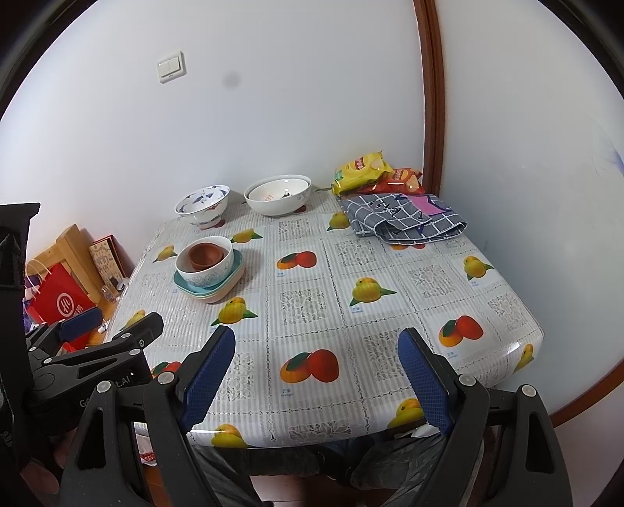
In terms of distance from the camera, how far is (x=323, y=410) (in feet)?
0.897

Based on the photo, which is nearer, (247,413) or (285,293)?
(247,413)

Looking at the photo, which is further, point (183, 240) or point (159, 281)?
point (183, 240)

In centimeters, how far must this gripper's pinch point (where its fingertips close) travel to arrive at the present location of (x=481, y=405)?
9.1

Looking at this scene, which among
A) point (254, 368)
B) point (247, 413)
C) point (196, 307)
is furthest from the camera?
point (196, 307)

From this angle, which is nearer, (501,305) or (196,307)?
(501,305)

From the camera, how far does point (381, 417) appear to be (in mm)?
260

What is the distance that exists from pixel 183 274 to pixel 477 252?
0.625 m

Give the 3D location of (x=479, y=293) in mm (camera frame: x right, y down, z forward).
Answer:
(310, 53, 381)

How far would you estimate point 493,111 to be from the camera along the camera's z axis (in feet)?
1.289

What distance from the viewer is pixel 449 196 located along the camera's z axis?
732 millimetres

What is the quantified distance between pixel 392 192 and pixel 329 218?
8.21 inches

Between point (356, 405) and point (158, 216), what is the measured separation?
2.878ft

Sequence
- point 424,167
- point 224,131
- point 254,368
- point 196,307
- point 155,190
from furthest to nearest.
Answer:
1. point 424,167
2. point 155,190
3. point 224,131
4. point 196,307
5. point 254,368

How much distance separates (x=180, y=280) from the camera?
1.431ft

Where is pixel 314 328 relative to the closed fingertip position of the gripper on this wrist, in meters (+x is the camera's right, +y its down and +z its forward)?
(-0.005, 0.063, 0.244)

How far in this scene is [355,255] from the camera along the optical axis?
0.501 m

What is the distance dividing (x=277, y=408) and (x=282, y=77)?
796mm

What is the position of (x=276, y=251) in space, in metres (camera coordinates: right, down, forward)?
(-0.092, -0.033, 0.539)

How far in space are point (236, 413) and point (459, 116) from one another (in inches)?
35.39

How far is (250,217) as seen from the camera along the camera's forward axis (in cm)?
67.9

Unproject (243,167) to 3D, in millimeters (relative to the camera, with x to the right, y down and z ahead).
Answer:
(-238, -318, 707)

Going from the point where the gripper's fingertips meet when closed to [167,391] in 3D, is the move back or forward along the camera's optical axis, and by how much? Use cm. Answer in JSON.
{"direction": "back", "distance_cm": 6.5}

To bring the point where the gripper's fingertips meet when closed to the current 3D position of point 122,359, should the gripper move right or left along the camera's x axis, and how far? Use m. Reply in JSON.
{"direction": "left", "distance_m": 0.103}

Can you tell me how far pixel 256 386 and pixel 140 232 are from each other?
2.710 ft

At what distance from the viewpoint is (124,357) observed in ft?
0.292

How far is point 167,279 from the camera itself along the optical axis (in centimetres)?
50.3
